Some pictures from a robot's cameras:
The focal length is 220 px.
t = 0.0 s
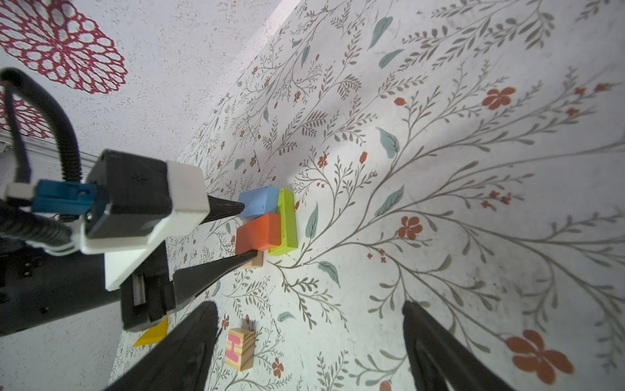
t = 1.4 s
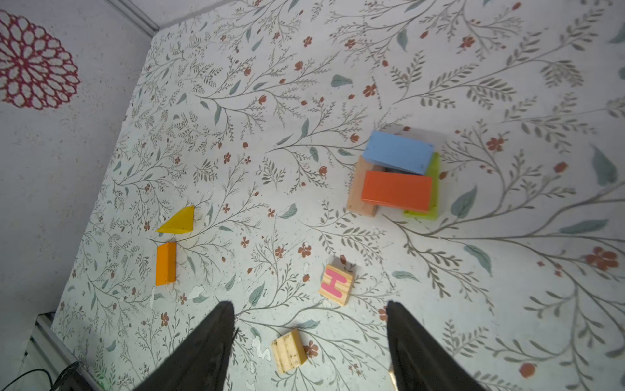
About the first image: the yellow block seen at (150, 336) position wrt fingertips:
Left by 10.7 inches / down by 11.5 inches / forward by 6.6 inches.
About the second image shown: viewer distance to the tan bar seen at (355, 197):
9.3 inches.
